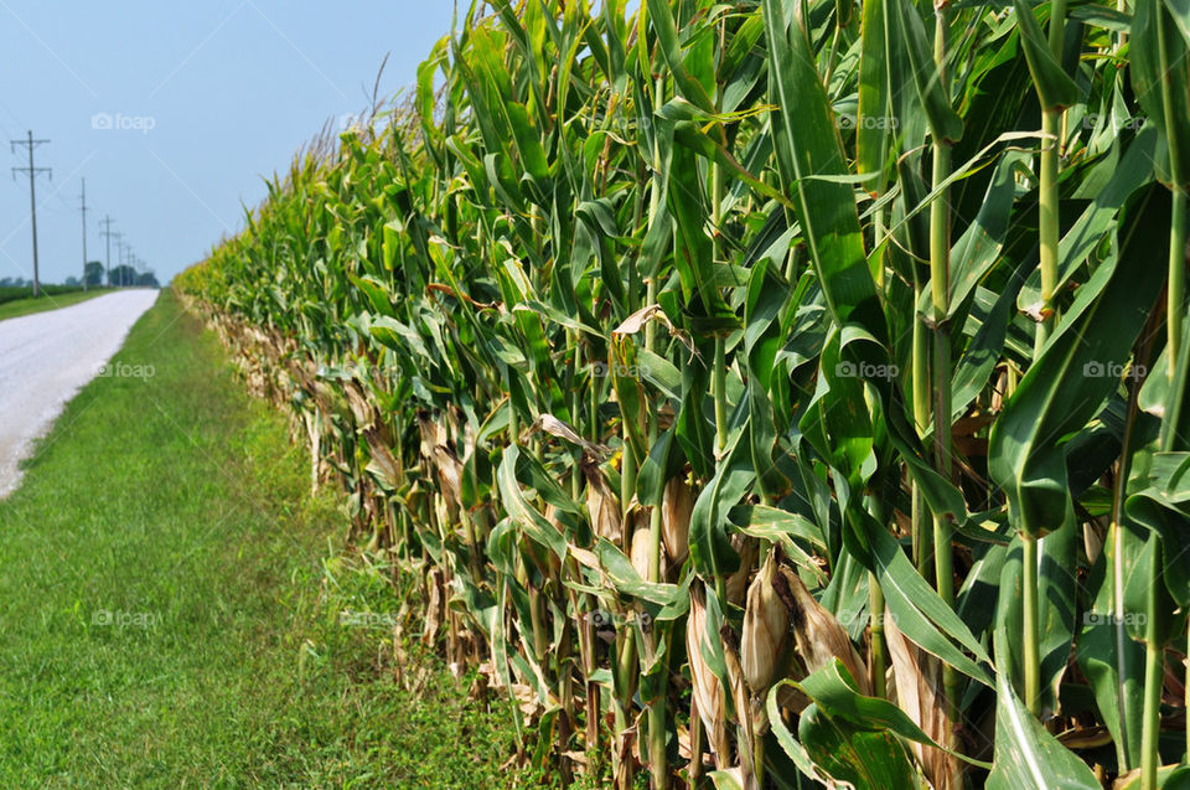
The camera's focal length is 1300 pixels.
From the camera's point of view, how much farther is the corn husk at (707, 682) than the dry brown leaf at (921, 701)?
1.2 ft
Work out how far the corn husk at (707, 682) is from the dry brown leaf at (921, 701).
1.5 ft
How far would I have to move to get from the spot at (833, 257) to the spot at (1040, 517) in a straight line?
1.2 ft
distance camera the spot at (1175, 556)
4.5 ft
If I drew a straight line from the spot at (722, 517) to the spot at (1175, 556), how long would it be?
2.1 ft
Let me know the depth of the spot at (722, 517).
6.1 ft
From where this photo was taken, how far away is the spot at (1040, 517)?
4.7 ft
